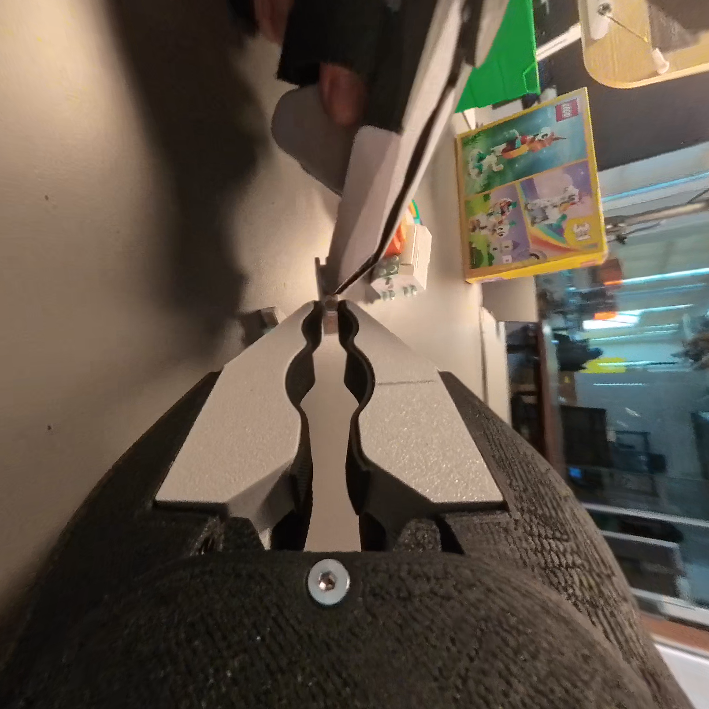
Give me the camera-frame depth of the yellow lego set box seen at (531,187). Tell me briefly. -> Close to 41.4 centimetres.
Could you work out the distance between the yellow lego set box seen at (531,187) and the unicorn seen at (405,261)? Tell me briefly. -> Roughly 28.6 centimetres.
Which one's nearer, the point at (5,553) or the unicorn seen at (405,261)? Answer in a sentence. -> It looks like the point at (5,553) is nearer.
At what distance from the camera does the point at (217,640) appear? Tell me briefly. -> Maybe 4.6 centimetres.
